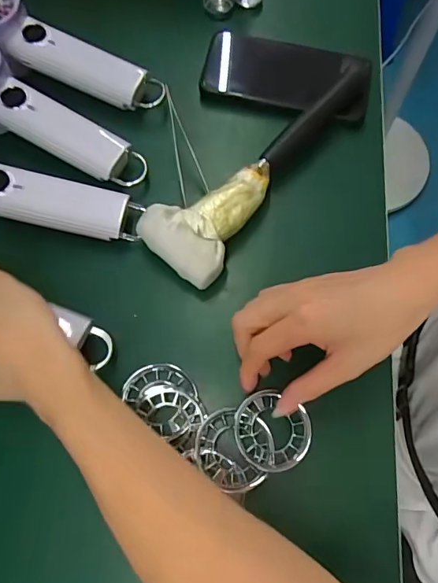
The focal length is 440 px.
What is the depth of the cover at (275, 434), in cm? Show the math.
Edges: (272, 389), (272, 473)
Physical size ~ 6.3 cm
Size in pixels = 473 - 389 = 84 px
Distance = focal length * physical size / size in pixels = 440 * 6.3 / 84 = 33.0 cm
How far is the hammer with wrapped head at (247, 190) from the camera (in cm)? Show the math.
Edges: (355, 59), (181, 278)
Physical size ~ 24.5 cm
Size in pixels = sqrt((355 - 181)**2 + (278 - 59)**2) = 280 px
Distance = focal length * physical size / size in pixels = 440 * 24.5 / 280 = 38.5 cm
